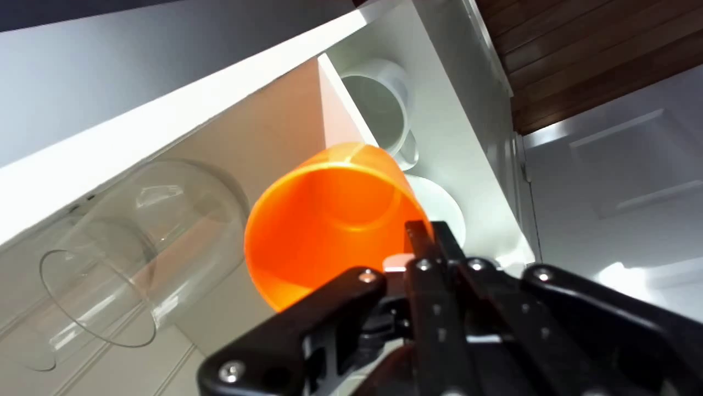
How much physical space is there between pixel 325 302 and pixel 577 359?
5.9cm

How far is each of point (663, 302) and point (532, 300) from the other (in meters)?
0.644

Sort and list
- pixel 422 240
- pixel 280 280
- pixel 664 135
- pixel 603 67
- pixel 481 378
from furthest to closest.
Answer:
pixel 603 67
pixel 664 135
pixel 280 280
pixel 422 240
pixel 481 378

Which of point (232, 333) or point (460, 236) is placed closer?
point (232, 333)

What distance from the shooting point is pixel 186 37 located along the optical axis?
60.3 cm

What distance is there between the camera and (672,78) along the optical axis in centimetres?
109.2

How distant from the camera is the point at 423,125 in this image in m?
0.488

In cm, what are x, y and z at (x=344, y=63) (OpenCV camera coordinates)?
(-1.1, -15.3, 45.0)

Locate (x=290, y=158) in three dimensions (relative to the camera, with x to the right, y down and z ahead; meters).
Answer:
(-0.041, -0.028, 0.261)

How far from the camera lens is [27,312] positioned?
0.841 feet

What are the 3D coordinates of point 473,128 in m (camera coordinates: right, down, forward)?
(0.140, -0.085, 0.478)

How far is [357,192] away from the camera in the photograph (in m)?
0.228

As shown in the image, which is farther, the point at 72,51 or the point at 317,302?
the point at 72,51

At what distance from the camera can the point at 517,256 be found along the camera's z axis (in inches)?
21.56

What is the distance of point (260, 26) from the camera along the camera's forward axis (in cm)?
78.2

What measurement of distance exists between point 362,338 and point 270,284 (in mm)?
70

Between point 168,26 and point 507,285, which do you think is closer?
point 507,285

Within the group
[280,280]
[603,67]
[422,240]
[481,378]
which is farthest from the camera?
[603,67]

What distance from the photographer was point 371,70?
378mm

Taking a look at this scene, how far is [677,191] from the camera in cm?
74.8

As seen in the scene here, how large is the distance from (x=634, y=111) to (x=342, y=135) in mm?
1119

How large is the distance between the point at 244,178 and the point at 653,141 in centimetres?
99.5

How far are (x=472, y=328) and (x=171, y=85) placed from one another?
0.555 m
